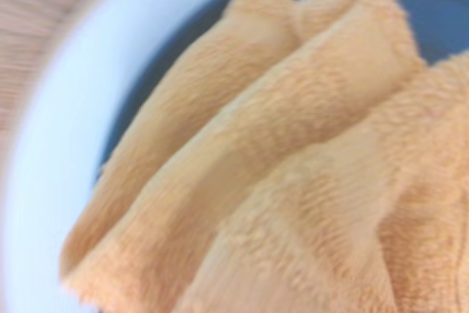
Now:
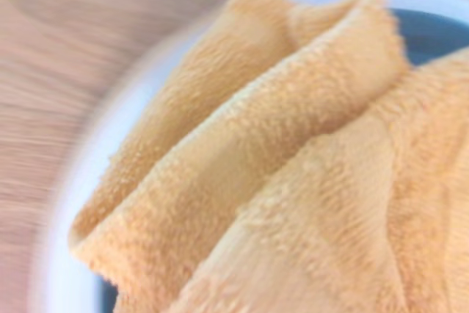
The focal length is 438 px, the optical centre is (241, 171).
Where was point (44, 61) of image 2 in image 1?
out of view
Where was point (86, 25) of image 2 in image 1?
out of view
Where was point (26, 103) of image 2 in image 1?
[3, 27]
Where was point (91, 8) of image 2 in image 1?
out of view
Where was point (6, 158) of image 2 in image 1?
out of view
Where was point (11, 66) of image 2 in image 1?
out of view
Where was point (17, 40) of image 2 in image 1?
out of view
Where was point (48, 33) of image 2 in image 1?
out of view
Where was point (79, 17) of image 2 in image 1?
out of view
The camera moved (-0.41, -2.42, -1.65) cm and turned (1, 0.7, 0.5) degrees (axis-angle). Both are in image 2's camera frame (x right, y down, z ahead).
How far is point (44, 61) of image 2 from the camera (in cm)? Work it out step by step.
Same point in image 1: out of view, so can't triangulate
Depth by eye ≈ 19.7 cm
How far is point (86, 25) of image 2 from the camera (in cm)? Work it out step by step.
Same point in image 1: out of view, so can't triangulate
Depth by eye ≈ 20.0 cm
